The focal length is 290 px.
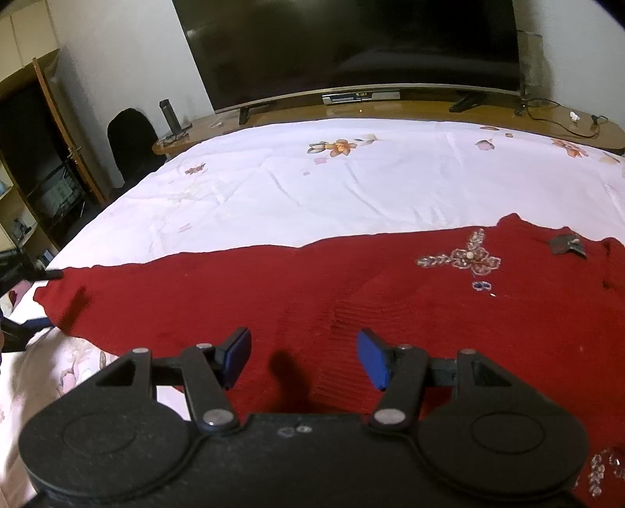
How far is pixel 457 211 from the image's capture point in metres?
0.255

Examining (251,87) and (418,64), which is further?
(251,87)

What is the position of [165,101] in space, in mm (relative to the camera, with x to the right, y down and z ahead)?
(-807, -935, 1335)

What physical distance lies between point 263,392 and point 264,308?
0.217ft

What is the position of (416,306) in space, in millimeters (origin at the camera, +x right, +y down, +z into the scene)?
(74, 28, 183)

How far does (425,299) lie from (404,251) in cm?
5.1

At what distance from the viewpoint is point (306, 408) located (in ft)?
0.498

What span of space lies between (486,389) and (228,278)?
0.727 ft

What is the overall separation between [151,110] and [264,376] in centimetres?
212.5

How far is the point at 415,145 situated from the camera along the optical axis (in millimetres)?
370

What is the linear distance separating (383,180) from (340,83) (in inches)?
29.07

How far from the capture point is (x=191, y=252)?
30.0cm

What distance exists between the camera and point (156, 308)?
0.796 ft

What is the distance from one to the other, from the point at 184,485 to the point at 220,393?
3.0 cm

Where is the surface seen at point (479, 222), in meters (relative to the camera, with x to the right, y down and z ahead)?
(0.164, -0.040, 0.237)

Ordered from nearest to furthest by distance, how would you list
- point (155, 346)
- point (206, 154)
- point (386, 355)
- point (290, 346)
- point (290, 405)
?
point (386, 355) < point (290, 405) < point (290, 346) < point (155, 346) < point (206, 154)

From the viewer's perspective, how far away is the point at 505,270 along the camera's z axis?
183mm

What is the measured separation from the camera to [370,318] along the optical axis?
18.4 centimetres

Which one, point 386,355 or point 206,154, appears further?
point 206,154

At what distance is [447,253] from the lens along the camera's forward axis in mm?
211

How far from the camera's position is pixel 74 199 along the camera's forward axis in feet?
9.448

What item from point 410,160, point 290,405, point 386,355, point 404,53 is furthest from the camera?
point 404,53

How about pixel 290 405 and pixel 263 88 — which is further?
pixel 263 88
